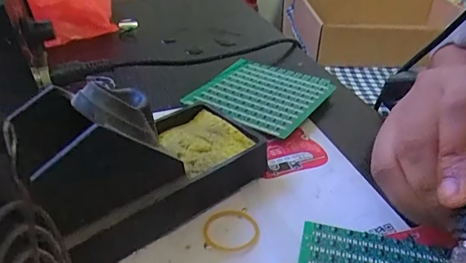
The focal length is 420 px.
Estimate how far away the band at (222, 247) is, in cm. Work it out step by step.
Endpoints: (202, 230), (260, 230)
Actual span ≈ 3.3 cm
Span in the image = 260 - 202 = 58 px
Distance from the camera = focal length · actual span / span in the image = 420 · 3.3 / 58 = 23.9 cm
